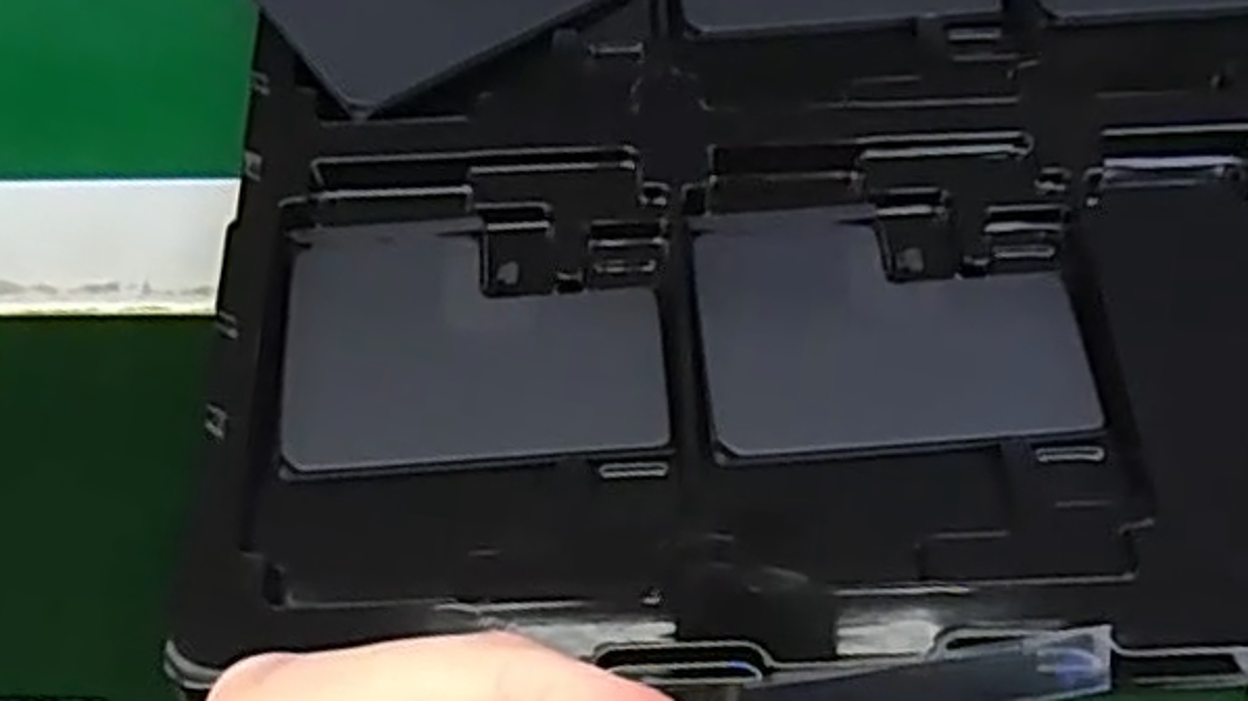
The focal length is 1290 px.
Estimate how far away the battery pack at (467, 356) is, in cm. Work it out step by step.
Opposite edges: (283, 354), (661, 329)
True size ≈ 9.2 cm
Size in the image = √((661 - 283)² + (354 - 329)²) = 379 px
Depth = focal length · true size / size in the image = 1290 · 9.2 / 379 = 31.3 cm
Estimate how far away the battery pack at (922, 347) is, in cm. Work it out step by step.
Opposite edges: (700, 342), (1074, 313)
True size ≈ 9.1 cm
Size in the image = √((1074 - 700)² + (342 - 313)²) = 375 px
Depth = focal length · true size / size in the image = 1290 · 9.1 / 375 = 31.3 cm
